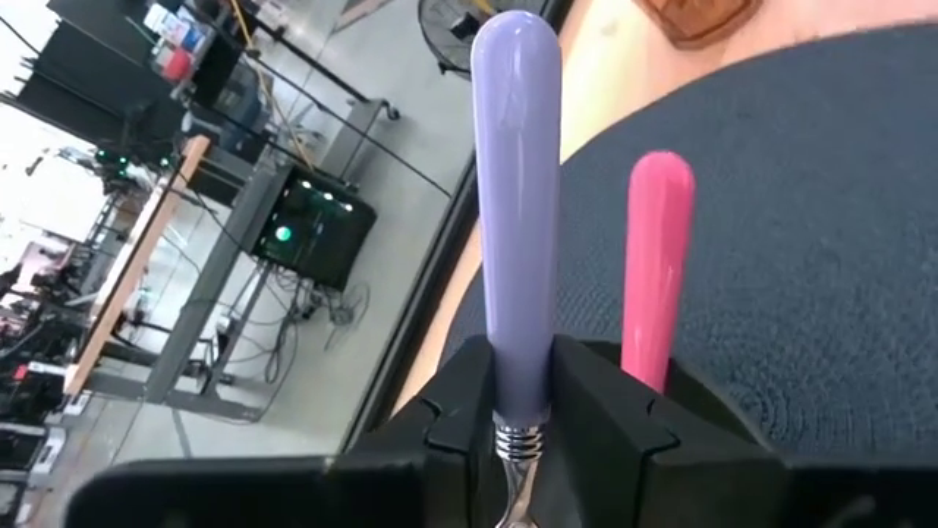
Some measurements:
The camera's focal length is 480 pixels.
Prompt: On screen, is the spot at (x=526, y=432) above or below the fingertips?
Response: below

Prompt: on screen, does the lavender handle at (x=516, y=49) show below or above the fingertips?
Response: above

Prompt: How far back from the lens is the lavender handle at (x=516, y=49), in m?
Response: 0.076 m

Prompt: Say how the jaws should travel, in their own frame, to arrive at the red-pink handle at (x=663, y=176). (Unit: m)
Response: 0.041 m to the right, 0.035 m up, 0.032 m forward

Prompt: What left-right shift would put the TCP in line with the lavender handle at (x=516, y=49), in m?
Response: 0.003 m to the left

